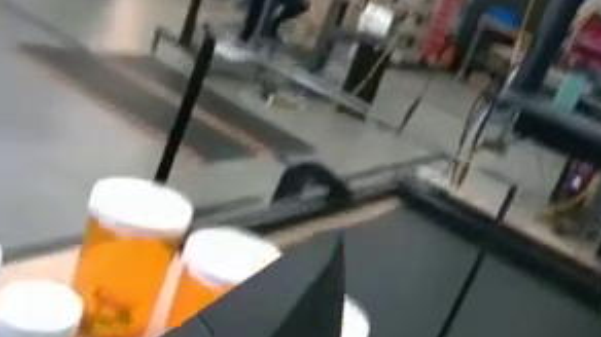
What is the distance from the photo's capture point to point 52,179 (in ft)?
6.725

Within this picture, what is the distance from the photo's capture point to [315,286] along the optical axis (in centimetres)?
8.7

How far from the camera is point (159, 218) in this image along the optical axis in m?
0.362

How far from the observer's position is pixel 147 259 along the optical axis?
0.350 m

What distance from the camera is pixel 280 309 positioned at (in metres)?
0.079

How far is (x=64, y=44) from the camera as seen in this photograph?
2981 millimetres

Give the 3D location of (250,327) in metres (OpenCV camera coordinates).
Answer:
(-0.005, 0.017, 0.074)

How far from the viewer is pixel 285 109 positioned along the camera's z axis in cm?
296.5

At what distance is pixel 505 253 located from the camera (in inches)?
21.95

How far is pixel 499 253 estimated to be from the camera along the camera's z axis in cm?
55.3

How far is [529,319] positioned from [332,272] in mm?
420

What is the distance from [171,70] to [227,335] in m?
3.087

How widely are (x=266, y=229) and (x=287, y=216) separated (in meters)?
0.029

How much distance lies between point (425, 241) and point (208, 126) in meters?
2.081

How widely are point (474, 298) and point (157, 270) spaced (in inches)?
9.28

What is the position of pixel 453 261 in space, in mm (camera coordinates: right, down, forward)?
(121, 74, 517)

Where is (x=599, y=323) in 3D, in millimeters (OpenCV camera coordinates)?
(233, 122, 492)
